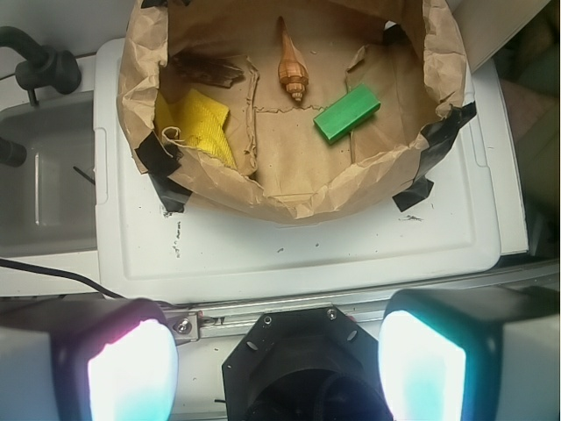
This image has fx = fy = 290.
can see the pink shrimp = Nope.
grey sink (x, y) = (45, 174)
